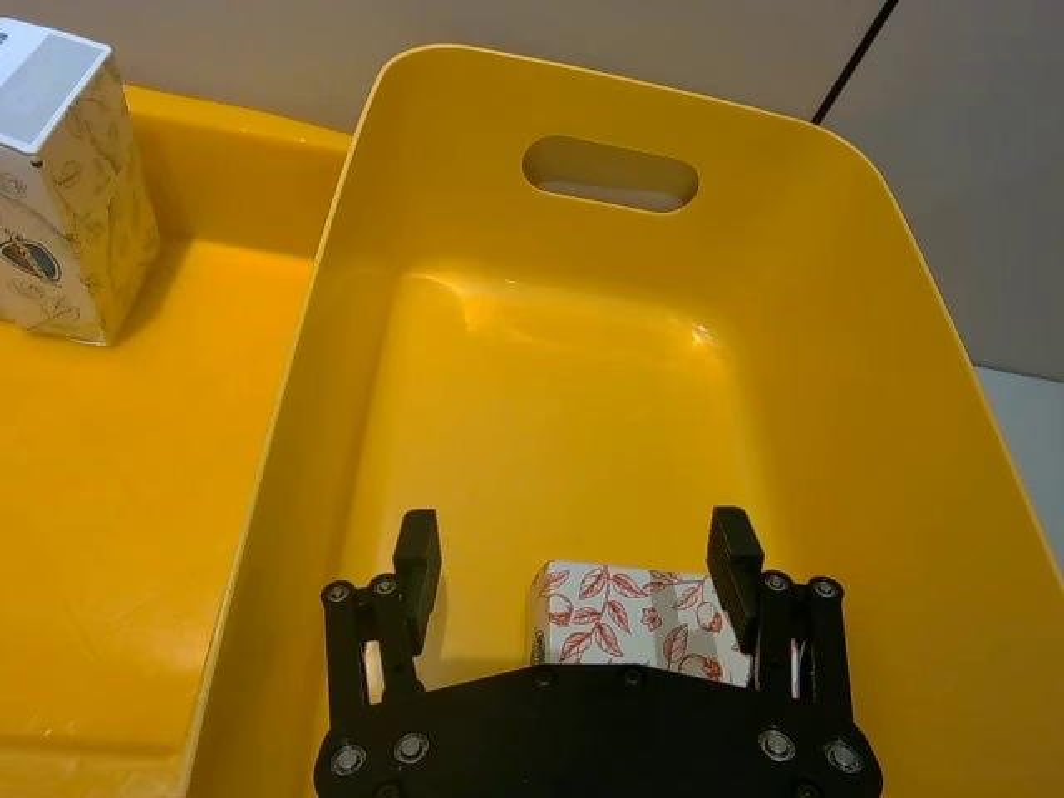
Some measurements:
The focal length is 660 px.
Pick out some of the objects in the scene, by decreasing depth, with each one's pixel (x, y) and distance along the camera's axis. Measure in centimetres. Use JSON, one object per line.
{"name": "yellow plastic bin", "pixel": [552, 310], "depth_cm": 33.7}
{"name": "yellow plastic bin", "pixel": [128, 467], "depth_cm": 25.0}
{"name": "beige patterned box", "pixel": [78, 241], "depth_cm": 22.7}
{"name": "white floral box", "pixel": [582, 612], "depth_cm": 22.7}

